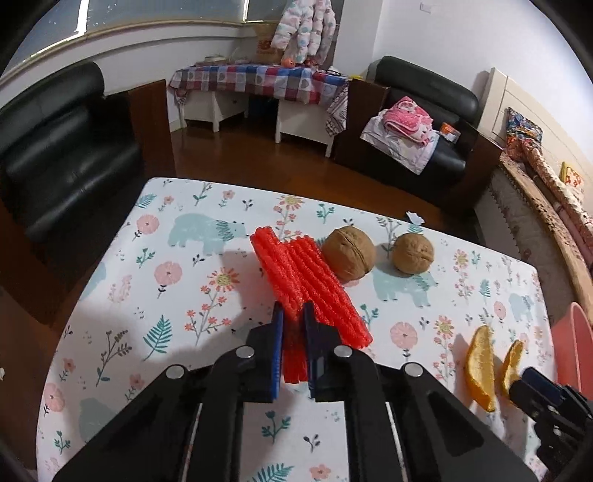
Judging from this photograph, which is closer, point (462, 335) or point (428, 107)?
point (462, 335)

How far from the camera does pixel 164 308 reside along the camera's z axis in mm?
130

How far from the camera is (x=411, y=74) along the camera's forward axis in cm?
106.5

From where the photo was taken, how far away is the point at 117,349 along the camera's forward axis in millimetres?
104

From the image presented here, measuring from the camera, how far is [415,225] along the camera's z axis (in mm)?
200

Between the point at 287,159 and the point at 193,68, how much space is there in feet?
3.406

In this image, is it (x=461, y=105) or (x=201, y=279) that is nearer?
(x=201, y=279)

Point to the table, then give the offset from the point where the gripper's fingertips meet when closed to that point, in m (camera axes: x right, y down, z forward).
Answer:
[156,267], offset (-0.103, -0.023, 0.017)

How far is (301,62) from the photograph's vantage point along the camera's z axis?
1.086 metres

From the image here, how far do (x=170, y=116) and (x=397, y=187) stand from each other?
5.758ft

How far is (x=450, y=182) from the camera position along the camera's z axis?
1.007 metres

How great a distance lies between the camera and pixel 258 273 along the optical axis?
0.519 feet

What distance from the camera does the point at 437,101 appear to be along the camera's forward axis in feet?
3.553

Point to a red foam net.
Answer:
[308,282]

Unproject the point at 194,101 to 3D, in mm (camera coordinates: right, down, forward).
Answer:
(-768, -1144, 1344)

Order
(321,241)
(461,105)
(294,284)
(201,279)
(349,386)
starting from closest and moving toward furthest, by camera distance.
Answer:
1. (349,386)
2. (294,284)
3. (201,279)
4. (321,241)
5. (461,105)

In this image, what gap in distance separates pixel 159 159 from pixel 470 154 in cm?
148.8

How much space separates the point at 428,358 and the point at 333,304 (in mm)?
85

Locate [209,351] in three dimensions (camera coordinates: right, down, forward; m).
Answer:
(-0.050, 0.059, 0.119)
